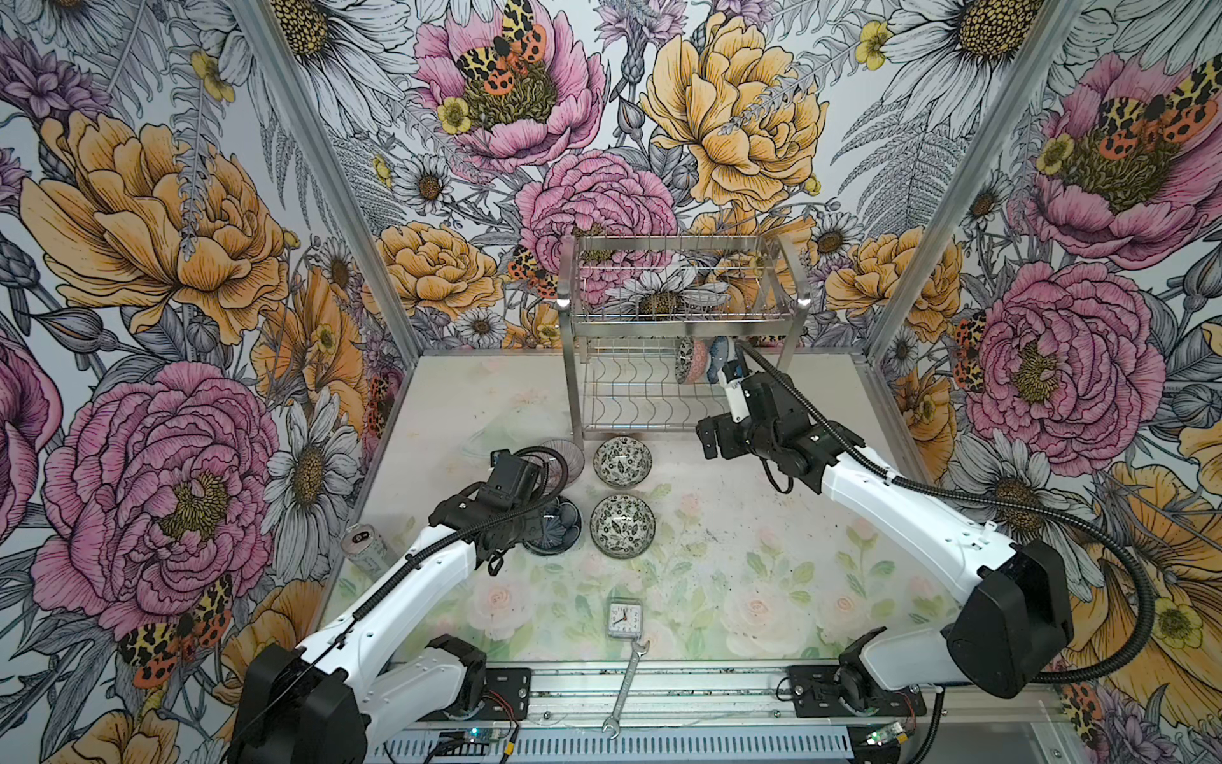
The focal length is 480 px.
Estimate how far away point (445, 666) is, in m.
0.62
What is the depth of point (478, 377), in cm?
119.3
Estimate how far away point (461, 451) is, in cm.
103.1
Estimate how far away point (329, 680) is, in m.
0.40
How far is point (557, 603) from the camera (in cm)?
84.4
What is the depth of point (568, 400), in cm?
91.8
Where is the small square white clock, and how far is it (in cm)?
(625, 613), 81.3 cm
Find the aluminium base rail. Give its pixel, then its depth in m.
(554, 715), 0.747 m
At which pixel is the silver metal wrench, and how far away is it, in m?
(637, 652), 0.790 m
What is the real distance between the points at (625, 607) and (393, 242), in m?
0.86
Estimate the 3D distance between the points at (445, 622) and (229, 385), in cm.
49.2
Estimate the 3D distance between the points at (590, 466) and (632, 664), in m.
0.35
